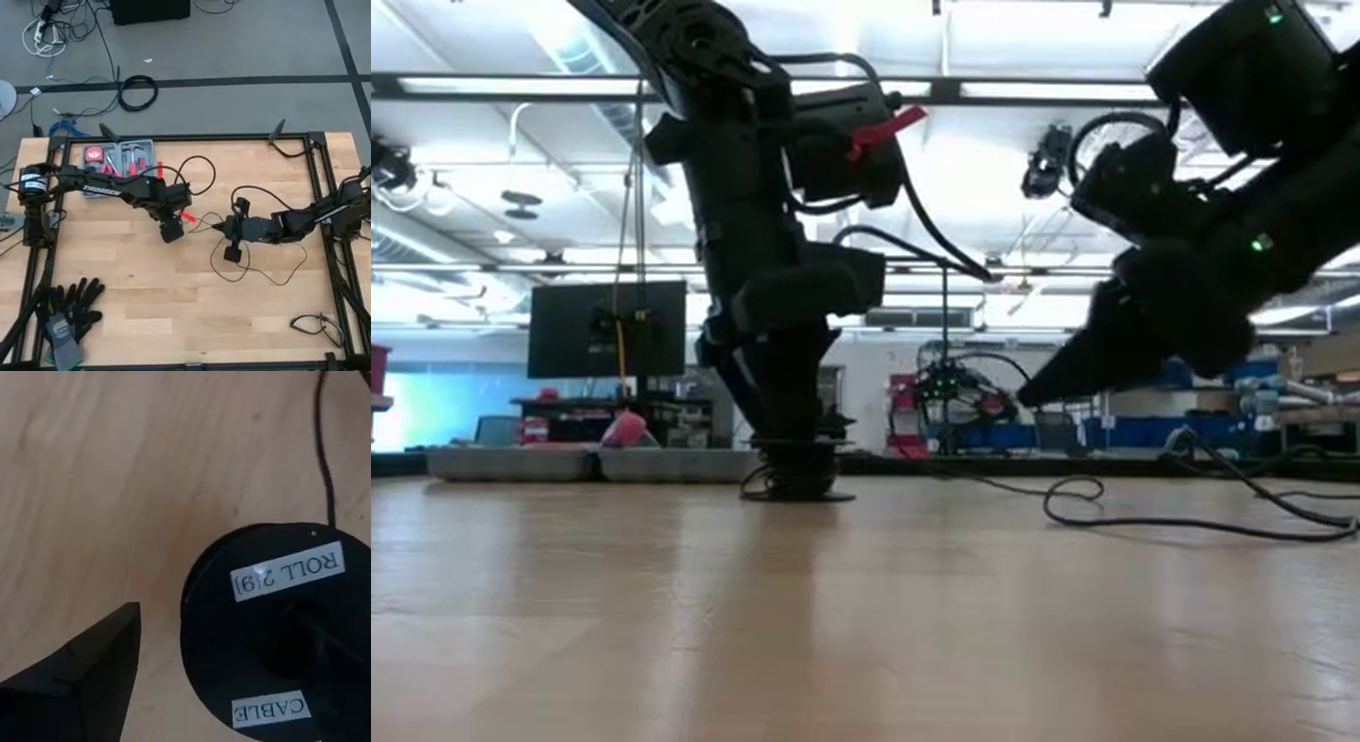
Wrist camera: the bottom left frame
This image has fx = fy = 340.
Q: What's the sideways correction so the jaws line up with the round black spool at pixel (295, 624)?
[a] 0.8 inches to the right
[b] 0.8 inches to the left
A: [a]
